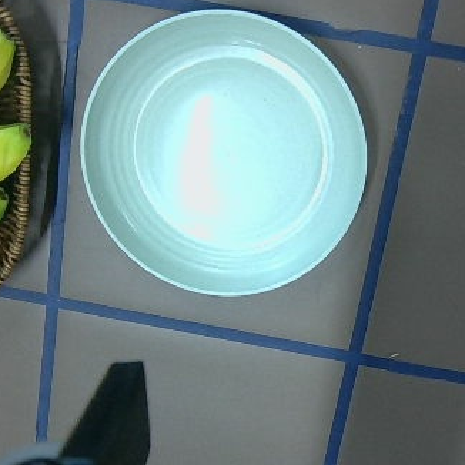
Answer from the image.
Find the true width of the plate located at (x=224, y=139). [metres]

approximately 0.196 m

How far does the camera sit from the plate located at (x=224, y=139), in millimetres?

approximately 469 mm

